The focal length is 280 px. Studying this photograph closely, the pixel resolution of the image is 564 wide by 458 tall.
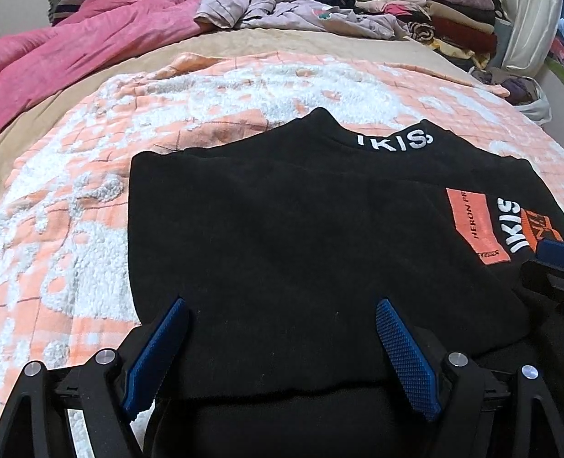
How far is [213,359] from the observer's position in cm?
10.1

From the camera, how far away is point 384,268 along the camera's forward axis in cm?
13.9

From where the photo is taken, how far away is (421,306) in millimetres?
126

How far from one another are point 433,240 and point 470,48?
6.043 feet

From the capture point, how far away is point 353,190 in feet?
0.59

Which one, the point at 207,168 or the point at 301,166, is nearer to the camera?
the point at 207,168

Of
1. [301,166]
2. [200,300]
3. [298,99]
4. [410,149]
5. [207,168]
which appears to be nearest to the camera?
[200,300]

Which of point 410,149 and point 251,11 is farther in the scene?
point 251,11

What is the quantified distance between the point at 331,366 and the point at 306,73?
39.2cm

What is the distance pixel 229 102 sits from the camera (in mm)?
303

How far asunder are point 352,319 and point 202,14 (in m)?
0.87

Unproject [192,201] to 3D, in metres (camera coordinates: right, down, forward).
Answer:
(-0.052, -0.016, 0.156)

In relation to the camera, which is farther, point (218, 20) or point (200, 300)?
point (218, 20)

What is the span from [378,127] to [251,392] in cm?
28.4

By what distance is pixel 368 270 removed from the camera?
137 millimetres

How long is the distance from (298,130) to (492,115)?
1.441ft

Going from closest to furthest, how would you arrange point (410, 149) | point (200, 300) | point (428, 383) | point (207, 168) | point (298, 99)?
point (428, 383), point (200, 300), point (207, 168), point (410, 149), point (298, 99)

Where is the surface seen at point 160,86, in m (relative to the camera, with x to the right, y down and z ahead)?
(-0.165, -0.193, 0.323)

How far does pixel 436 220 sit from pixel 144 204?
18.9 centimetres

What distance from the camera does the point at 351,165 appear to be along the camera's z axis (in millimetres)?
206

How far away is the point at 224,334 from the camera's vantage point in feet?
0.35

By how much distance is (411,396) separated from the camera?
0.07 m

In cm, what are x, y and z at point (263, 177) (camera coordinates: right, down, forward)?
(-1.2, -3.2, 17.5)
